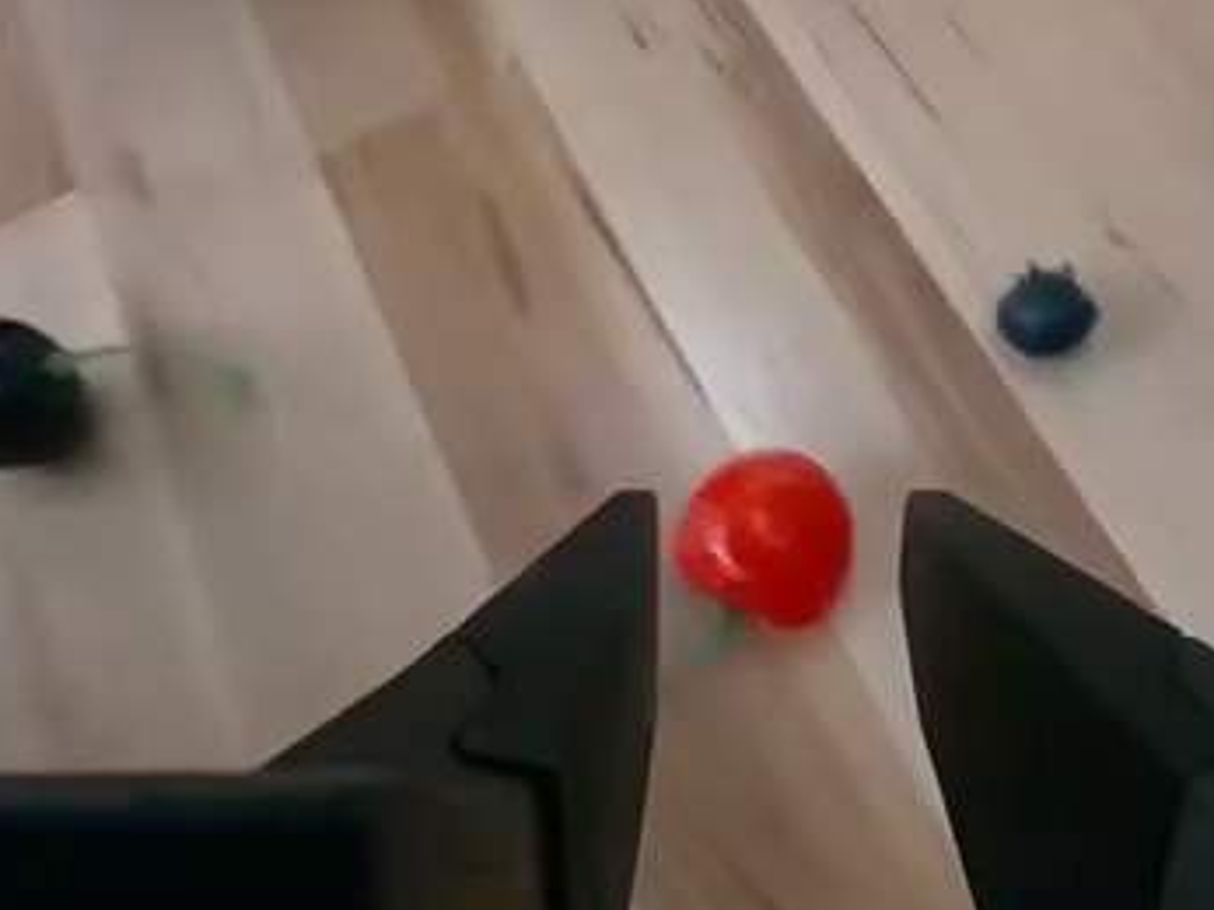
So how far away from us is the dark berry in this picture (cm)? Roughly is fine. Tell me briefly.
Close to 18 centimeters.
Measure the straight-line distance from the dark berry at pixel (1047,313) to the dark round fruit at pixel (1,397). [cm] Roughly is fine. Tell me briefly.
Somewhere around 17 centimeters.
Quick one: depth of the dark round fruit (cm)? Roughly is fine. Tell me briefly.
Roughly 19 centimeters.
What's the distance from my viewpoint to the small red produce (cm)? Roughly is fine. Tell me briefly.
I'd estimate 16 centimeters.
